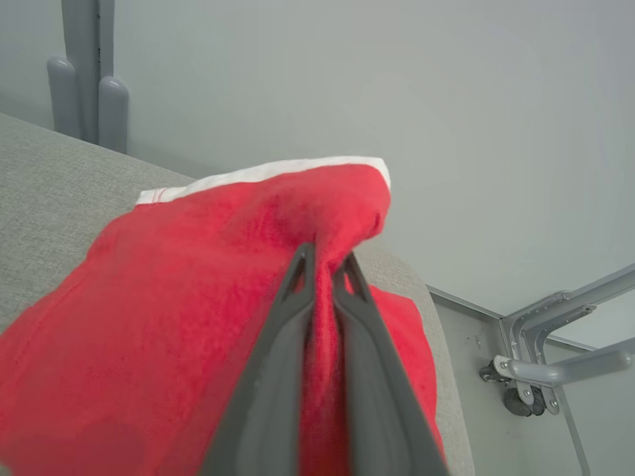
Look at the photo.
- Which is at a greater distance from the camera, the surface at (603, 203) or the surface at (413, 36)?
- It would be the surface at (603, 203).
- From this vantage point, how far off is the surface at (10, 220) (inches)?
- It's about 7.2 inches away.
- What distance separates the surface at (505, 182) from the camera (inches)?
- Approximately 22.0 inches.
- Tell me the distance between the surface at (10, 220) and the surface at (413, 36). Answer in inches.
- About 17.1 inches.
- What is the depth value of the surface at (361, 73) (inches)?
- Looks like 17.0 inches.
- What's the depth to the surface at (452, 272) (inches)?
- Approximately 30.9 inches.
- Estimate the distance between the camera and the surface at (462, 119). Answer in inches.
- 18.7 inches or so.
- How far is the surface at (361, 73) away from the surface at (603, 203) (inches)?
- Estimated: 20.9 inches.
